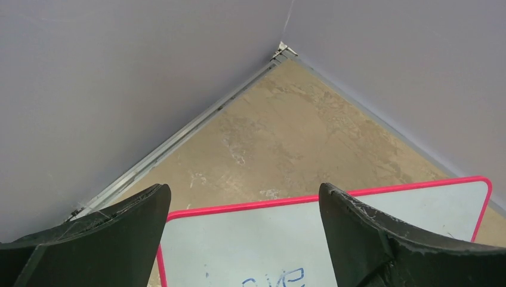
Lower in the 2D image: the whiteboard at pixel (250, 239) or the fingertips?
the whiteboard at pixel (250, 239)
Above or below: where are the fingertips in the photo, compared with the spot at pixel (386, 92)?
below
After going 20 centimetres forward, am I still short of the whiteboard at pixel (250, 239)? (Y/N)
N
